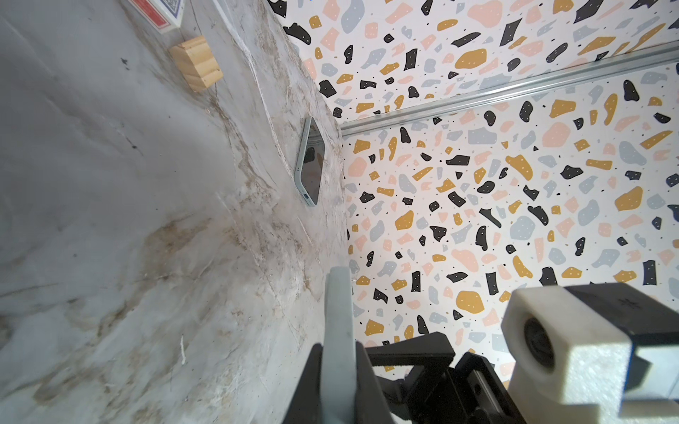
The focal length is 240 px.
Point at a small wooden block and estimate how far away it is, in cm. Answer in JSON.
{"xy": [192, 53], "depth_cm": 18.4}
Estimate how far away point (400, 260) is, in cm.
67.2
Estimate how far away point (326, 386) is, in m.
0.068
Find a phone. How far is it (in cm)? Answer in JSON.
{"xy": [312, 149], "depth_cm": 41.4}
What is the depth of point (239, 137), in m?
0.249
